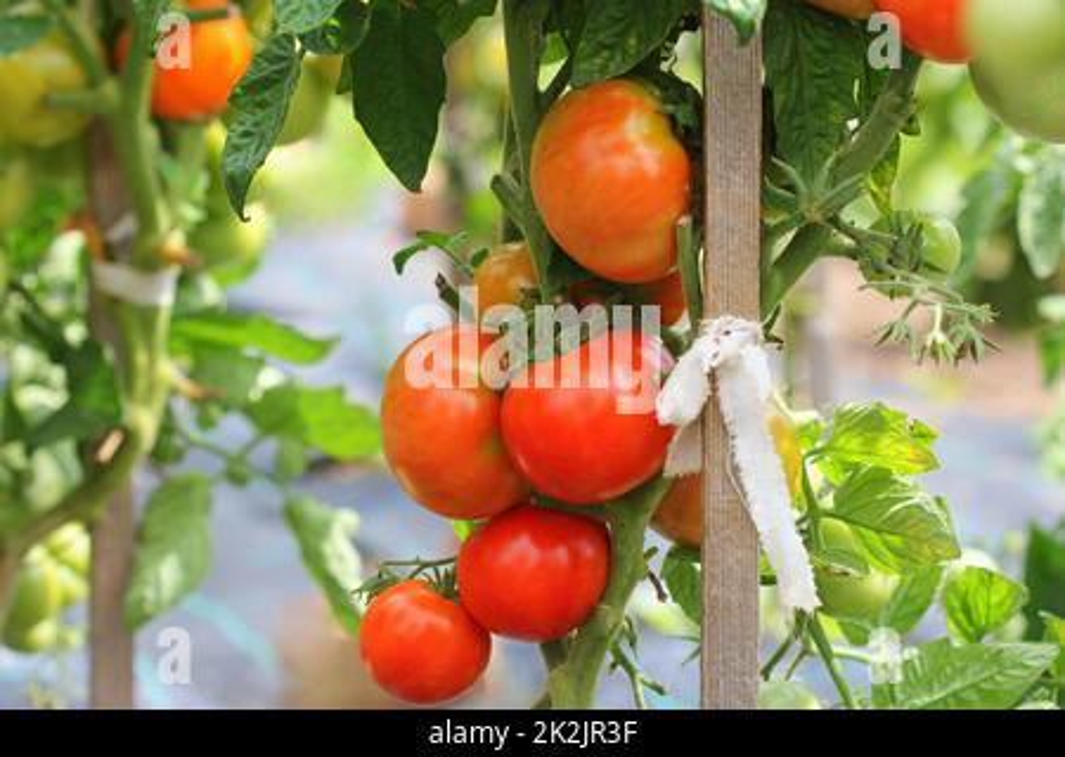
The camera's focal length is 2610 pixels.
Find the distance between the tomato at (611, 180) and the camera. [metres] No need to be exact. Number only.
1.10
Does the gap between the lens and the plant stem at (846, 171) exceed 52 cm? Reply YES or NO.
YES
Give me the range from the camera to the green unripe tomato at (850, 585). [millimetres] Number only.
1323
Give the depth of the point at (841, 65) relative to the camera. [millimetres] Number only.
1109
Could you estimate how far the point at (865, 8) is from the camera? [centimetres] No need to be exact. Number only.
110
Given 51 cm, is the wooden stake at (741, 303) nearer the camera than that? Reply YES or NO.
NO
